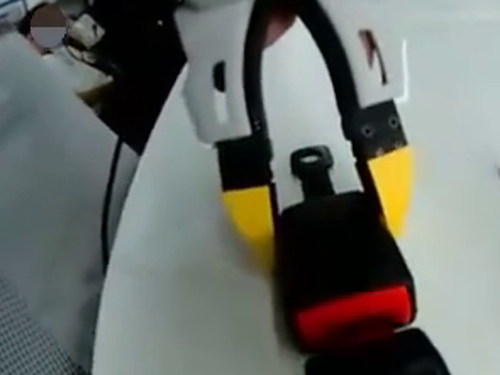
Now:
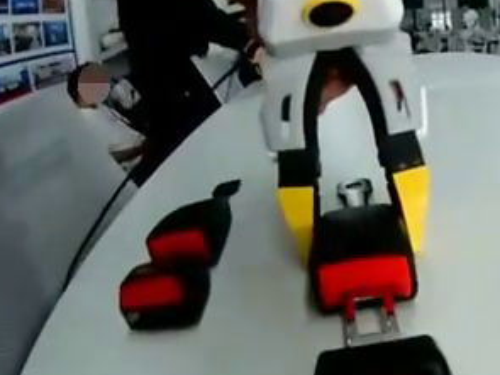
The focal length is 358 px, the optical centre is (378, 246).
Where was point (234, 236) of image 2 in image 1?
hidden
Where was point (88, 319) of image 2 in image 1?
out of view
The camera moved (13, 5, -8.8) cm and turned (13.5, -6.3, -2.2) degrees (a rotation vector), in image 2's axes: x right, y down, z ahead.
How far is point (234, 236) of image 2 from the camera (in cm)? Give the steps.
Match in image 1: hidden, so can't triangulate
Depth by eye ≈ 26.0 cm
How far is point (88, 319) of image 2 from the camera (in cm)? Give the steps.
Match in image 1: out of view, so can't triangulate
Depth by eye ≈ 18.8 cm
